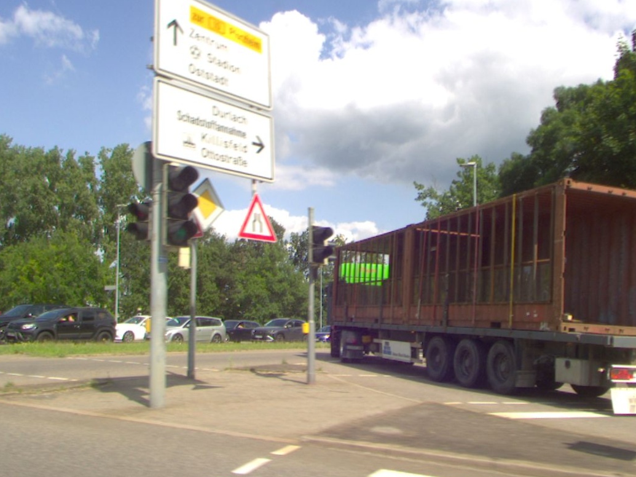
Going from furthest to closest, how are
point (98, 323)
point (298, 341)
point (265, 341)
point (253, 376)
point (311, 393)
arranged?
1. point (298, 341)
2. point (265, 341)
3. point (98, 323)
4. point (253, 376)
5. point (311, 393)

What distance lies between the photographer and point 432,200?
3680 cm

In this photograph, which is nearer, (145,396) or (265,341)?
(145,396)

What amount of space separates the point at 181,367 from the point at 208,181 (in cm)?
763

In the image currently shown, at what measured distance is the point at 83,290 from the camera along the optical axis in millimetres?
71050

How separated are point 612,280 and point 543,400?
3.02 metres

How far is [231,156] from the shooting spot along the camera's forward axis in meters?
9.40

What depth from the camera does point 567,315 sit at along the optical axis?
398 inches

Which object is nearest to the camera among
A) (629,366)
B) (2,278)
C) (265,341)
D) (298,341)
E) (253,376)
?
(629,366)

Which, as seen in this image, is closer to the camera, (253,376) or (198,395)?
(198,395)

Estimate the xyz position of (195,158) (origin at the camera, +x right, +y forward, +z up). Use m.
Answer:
(-1.78, 8.94, 1.12)

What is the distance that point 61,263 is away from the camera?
230 ft

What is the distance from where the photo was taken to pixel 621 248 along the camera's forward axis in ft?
40.1

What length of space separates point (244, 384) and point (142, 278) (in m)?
65.6

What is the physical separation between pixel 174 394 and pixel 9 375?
4665 mm

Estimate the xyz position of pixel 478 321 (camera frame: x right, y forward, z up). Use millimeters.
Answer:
(3385, 12550, -1684)

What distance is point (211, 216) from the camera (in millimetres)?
9433

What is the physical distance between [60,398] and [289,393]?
12.2 feet

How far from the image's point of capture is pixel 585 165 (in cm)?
2625

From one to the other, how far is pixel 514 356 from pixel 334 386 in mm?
3561

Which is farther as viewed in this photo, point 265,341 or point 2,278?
point 2,278

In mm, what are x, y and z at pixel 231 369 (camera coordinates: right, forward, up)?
(-2177, 15043, -3181)

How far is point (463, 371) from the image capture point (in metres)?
13.0
